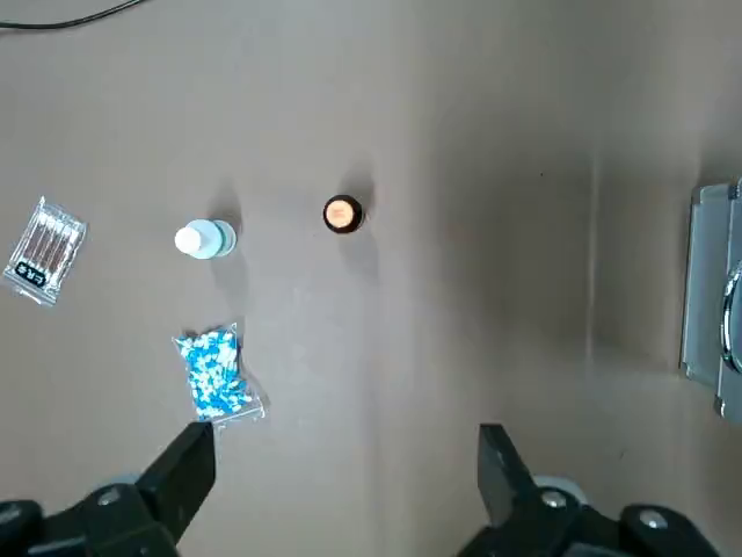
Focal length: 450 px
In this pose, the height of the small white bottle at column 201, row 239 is 9.6 centimeters.
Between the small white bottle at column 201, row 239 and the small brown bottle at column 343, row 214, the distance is 16.2 centimeters.
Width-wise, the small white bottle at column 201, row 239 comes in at 4.5 centimeters.
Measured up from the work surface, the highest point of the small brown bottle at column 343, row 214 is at 9.4 centimeters.
